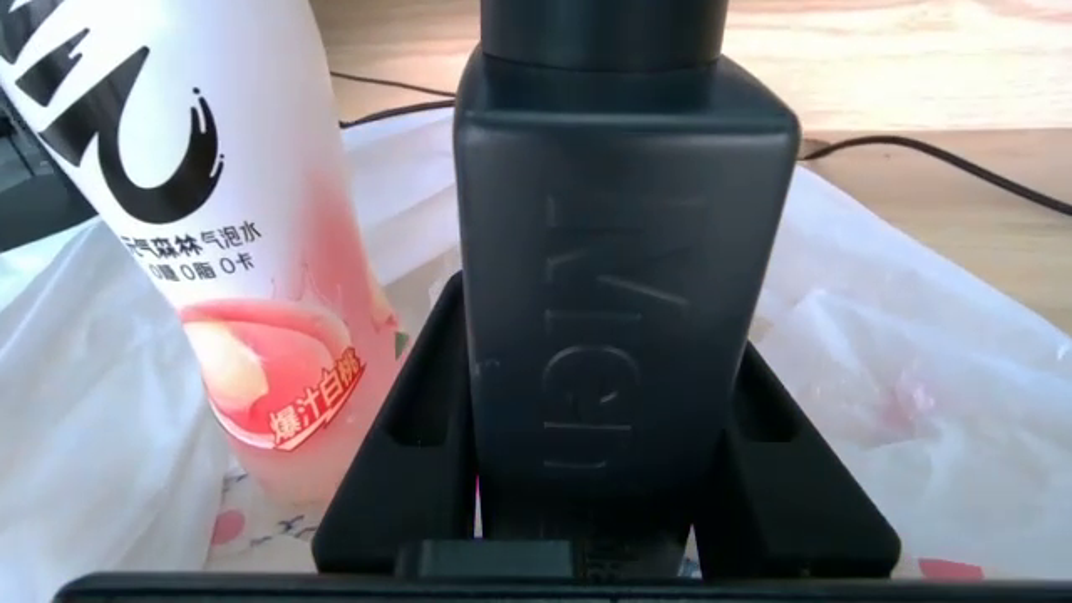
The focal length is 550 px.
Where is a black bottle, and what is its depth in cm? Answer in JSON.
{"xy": [627, 139], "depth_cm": 5.4}
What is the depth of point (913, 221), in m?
0.296
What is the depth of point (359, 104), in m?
0.527
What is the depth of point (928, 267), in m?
0.163
